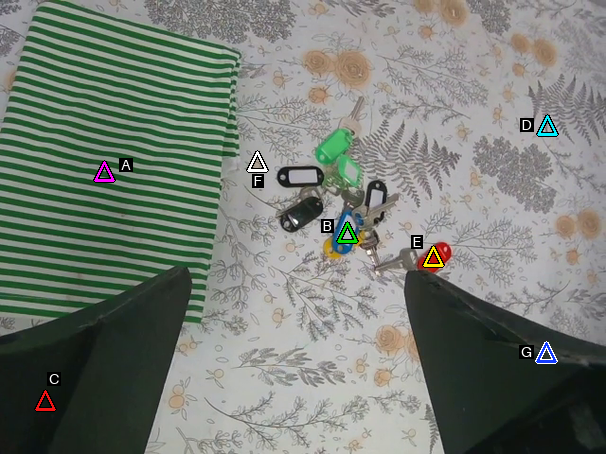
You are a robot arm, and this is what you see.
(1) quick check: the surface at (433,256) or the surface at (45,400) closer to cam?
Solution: surface at (45,400)
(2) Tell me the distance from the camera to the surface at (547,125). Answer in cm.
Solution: 47.7
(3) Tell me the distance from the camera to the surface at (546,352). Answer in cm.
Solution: 6.8
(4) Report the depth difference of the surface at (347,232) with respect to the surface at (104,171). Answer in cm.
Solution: 5.5
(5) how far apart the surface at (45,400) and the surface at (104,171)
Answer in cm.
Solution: 30.0
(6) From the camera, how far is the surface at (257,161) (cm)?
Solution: 37.0
